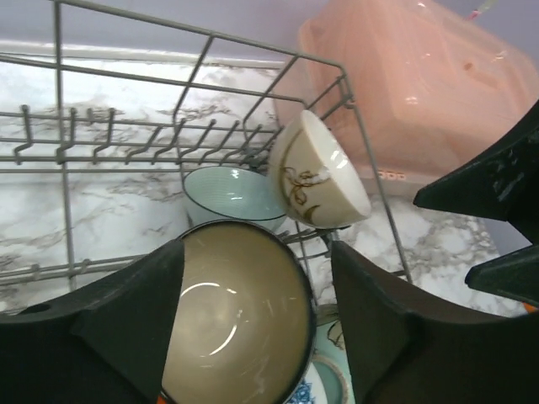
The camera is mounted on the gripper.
<question>how far forward along the approach axis is the beige bowl at [317, 184] relative to the finger tips
(in centimetres) No need to be exact.</question>
<answer>10</answer>
<question>how far left or right do the fingers have to go to be in line with the beige bowl at [317, 184]
(in centimetres) No need to be exact.</question>
<answer>4 to the right</answer>
<question>Lateral offset, tool tip to the pale teal bowl at [221, 193], in centimetres? No need to be exact.</question>
<answer>5 to the left</answer>
<question>From the fingertips, how far forward (along the gripper axis) is the pale teal bowl at [221, 193], in centimetres? No need to be exact.</question>
<answer>16</answer>
